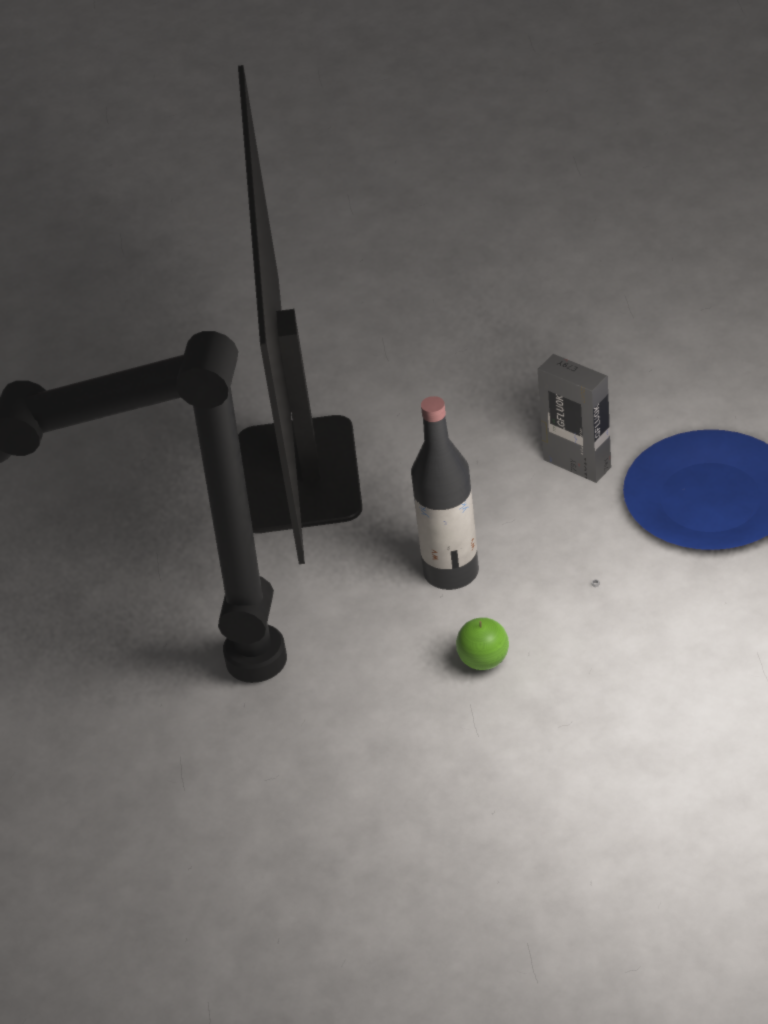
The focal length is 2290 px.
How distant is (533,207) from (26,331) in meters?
0.830

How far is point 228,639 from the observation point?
3.002 meters

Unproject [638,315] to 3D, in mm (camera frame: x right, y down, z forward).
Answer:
(384, -296, 3447)

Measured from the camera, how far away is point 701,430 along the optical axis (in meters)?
3.221

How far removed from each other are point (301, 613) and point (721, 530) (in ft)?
1.903

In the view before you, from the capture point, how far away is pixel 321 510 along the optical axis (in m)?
3.196

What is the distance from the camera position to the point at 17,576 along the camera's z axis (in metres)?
3.176

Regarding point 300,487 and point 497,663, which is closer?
point 497,663

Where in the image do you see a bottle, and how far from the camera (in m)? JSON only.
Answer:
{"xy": [443, 504], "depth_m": 2.965}

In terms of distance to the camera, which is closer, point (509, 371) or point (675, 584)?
point (675, 584)

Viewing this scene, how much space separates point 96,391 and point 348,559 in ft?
1.901

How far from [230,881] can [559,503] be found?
0.751m

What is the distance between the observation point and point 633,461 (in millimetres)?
3189

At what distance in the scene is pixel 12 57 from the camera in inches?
162.92

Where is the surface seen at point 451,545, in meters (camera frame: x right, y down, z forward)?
(0.089, 0.044, 3.018)

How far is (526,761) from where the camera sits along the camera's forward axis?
285.1 centimetres

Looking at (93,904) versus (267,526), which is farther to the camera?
(267,526)

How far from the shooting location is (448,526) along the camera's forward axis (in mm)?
2993

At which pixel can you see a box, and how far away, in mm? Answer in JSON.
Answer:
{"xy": [574, 417], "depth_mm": 3135}
